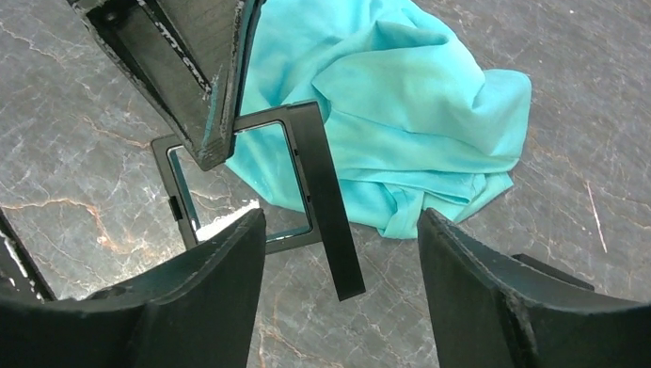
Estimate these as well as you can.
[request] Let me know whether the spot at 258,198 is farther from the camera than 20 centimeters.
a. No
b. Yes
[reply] b
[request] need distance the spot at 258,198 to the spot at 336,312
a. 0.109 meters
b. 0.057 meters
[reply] a
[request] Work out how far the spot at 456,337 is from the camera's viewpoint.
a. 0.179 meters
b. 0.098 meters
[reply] b
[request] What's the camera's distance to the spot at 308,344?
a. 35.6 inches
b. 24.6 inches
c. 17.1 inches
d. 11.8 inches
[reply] d
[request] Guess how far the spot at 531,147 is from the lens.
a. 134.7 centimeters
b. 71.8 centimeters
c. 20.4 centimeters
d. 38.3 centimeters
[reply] d
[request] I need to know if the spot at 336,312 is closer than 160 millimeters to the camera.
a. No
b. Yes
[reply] a
